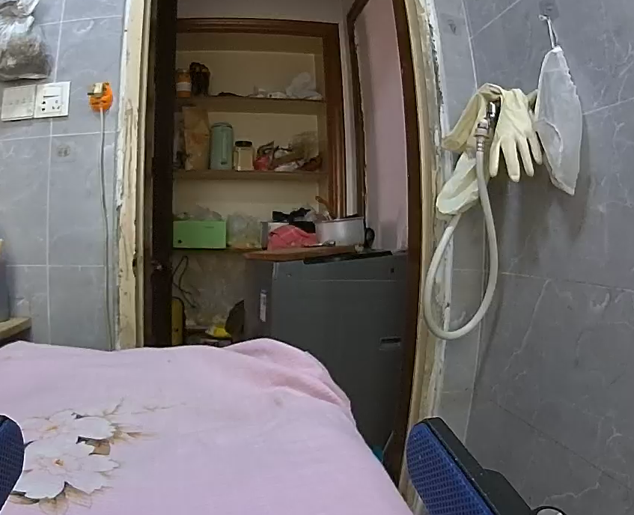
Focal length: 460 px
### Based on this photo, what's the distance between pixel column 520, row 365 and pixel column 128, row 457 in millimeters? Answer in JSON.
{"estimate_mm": 842}

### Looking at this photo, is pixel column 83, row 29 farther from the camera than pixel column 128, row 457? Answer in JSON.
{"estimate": true}

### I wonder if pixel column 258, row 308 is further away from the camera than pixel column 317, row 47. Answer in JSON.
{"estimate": false}

